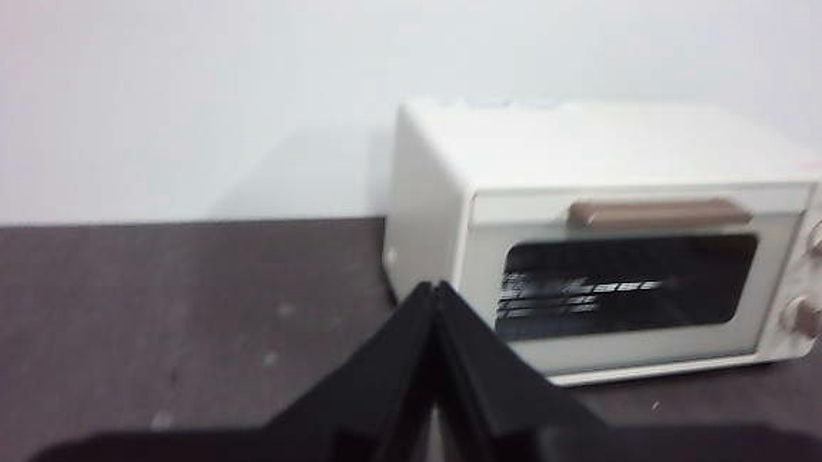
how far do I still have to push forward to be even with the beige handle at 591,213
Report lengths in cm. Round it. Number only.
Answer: 30
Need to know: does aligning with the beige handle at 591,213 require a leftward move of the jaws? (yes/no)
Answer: No
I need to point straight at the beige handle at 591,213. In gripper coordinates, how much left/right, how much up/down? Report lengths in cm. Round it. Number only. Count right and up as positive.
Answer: (11, -11)
